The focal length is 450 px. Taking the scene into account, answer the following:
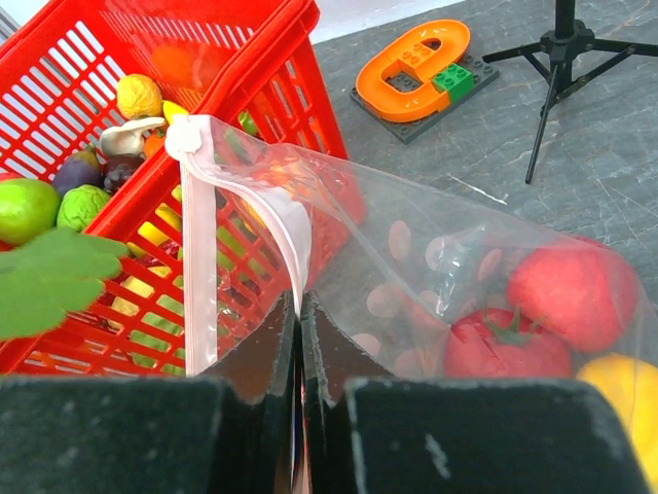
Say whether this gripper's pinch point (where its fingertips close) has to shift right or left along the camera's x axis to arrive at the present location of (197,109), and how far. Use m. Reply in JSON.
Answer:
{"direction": "left", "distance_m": 0.063}

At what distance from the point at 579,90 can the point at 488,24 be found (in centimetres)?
16.4

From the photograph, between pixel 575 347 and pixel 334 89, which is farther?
pixel 334 89

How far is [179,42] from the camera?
0.447 meters

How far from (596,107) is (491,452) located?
488mm

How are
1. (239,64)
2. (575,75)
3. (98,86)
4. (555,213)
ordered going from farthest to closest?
(98,86) > (575,75) > (555,213) > (239,64)

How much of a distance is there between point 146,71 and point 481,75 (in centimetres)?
43.0

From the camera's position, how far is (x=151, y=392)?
0.105ft

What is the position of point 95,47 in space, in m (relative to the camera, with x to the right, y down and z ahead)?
(-0.312, -0.265, 0.572)

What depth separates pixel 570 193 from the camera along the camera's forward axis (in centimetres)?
39.6

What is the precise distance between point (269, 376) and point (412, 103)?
18.35 inches

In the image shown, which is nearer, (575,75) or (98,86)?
(575,75)

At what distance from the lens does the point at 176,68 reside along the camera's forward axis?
507mm

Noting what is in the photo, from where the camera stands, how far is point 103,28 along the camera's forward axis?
54.8 centimetres

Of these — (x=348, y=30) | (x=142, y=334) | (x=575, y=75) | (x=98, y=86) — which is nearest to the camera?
(x=142, y=334)

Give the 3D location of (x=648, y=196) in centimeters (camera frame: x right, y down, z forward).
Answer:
(25.5, -4.1, 36.9)

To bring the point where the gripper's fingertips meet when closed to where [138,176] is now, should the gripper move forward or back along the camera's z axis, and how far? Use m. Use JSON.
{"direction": "forward", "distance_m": 0.082}

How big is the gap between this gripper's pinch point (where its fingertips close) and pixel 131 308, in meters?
0.171

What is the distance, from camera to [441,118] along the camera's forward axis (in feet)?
1.637

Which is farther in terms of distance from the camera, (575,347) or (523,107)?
(523,107)

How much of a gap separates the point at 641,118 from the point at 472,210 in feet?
0.544

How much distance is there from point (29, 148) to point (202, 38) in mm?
312

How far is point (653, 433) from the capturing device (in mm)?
256

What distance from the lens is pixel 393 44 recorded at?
55.4cm

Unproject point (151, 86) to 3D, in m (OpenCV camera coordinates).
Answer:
(-0.237, -0.213, 0.577)

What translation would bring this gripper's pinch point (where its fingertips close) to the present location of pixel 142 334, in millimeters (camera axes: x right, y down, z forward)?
(-114, 41, 140)

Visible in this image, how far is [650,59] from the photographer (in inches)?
17.16
